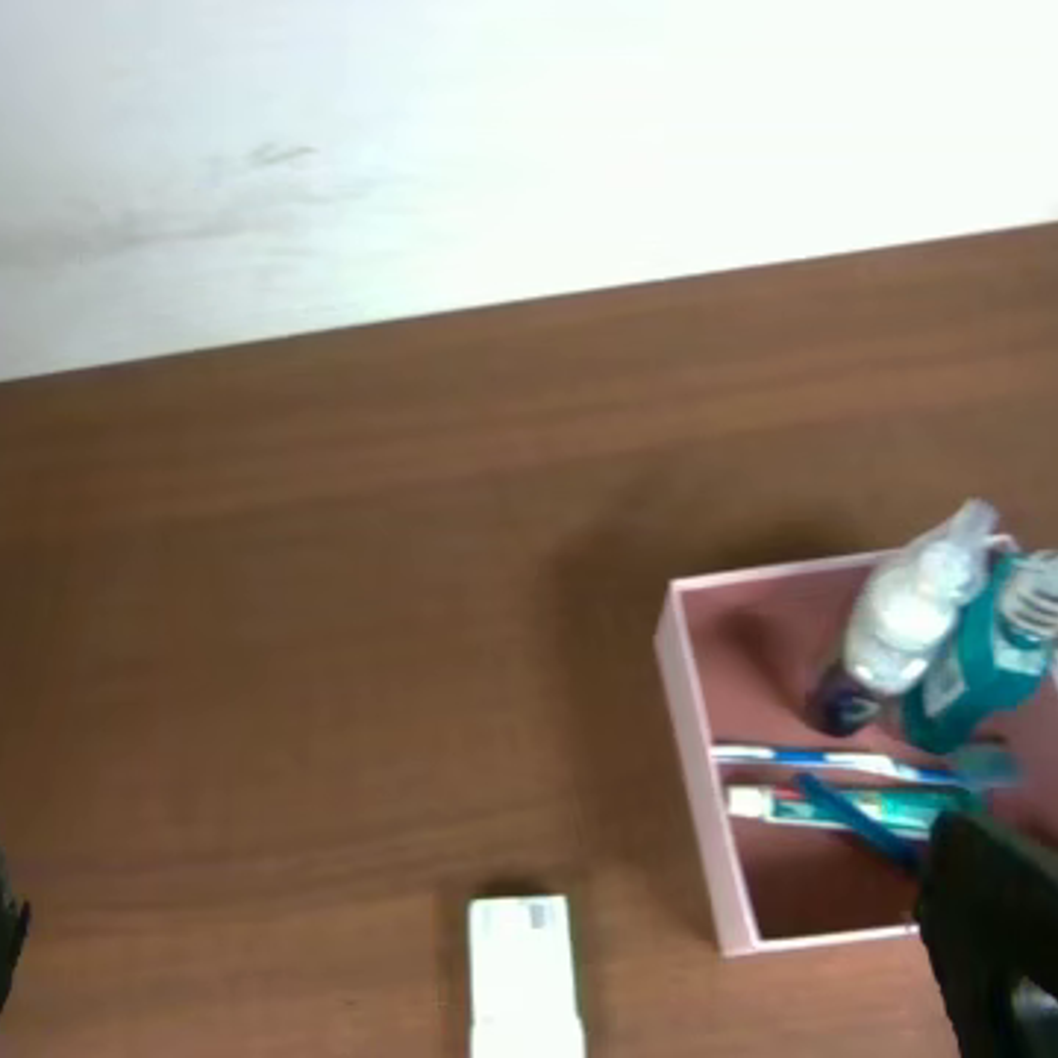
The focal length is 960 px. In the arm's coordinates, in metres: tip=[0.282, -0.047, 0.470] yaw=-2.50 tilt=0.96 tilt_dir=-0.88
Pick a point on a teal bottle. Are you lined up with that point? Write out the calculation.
Teal bottle: at (994, 659)
Where the gripper would land if lowered straight down: (537, 1014)
Error right in the picture: about 0.224 m
Error up in the picture: about 0.151 m
Picture right, in the arm's axes = (cos(yaw), sin(yaw)) = (cos(-2.50), sin(-2.50)) = (-0.801, -0.598)
Picture up, in the arm's axes = (-sin(yaw), cos(yaw)) = (0.598, -0.801)
Move = error right * picture right + error up * picture up = 0.224 * (-0.801, -0.598) + 0.151 * (0.598, -0.801) = (-0.089, -0.255) m
Goal = tip + move = (0.282, -0.047) + (-0.089, -0.255) = (0.193, -0.302) m
Length of the move = sqrt((-0.089)^2 + (-0.255)^2) = 0.270 m
Lined up (within 0.02 m)? 0.270 >= 0.02, so no
